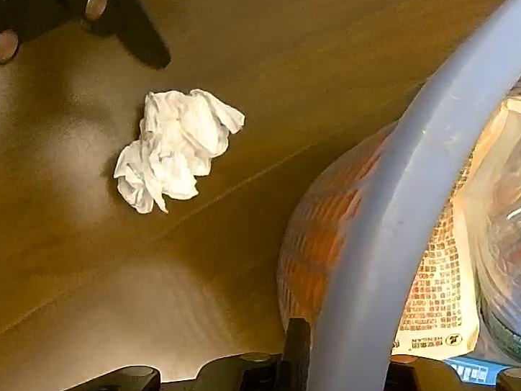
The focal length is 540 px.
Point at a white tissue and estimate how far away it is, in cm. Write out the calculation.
Location: (186, 132)
Edges: (131, 204), (207, 92)
Apparent span = sqrt((207 - 131)**2 + (204 - 92)**2) = 135 px
Actual span ~ 6.2 cm
Depth = focal length * actual span / apparent span = 540 * 6.2 / 135 = 24.8 cm
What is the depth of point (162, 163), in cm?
23.1
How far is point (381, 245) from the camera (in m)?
0.079
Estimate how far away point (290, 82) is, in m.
0.275
